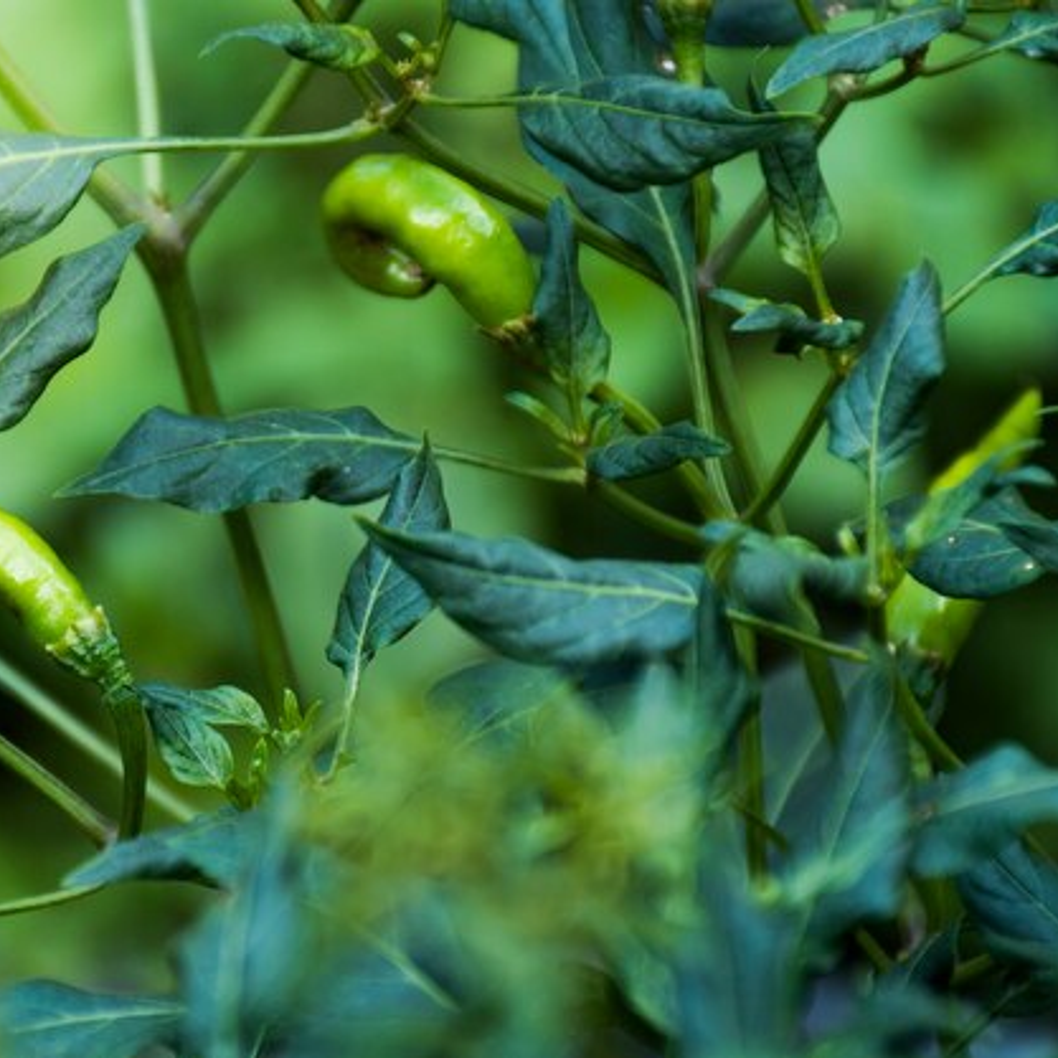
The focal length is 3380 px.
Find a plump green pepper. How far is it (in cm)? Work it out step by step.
Pixel: (927, 607)
Edges: (912, 681), (1031, 389)
Apparent span = √((1031 − 912)² + (681 − 389)²) = 315 px
Actual span ≈ 5.3 cm
Depth = focal length × actual span ÷ apparent span = 3380 × 5.3 ÷ 315 = 56.9 cm
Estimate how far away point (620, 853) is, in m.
0.378
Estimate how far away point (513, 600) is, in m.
0.435
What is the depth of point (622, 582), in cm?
44.1
